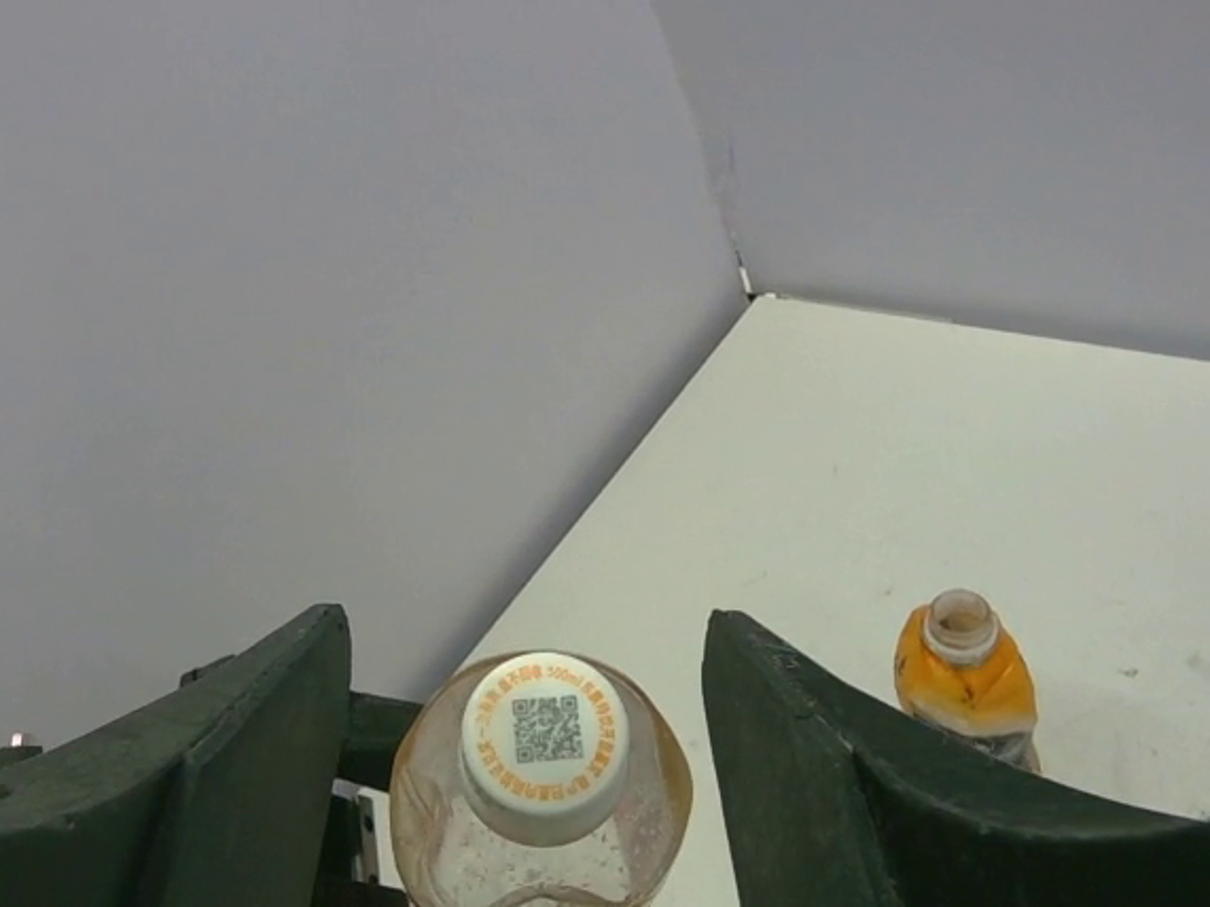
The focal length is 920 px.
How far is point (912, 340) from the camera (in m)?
0.836
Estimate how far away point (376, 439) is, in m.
0.683
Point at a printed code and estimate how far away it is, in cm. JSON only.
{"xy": [545, 719], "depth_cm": 15.9}
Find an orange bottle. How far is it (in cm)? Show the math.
Pixel: (956, 666)
Endpoints: (901, 633), (1033, 699)
Size in the image = √((1033 - 901)² + (699 - 633)²) = 148 px
True size ≈ 6.5 cm
Depth = focal length · true size / size in the image = 920 · 6.5 / 148 = 40.4 cm
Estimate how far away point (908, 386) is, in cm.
80.2
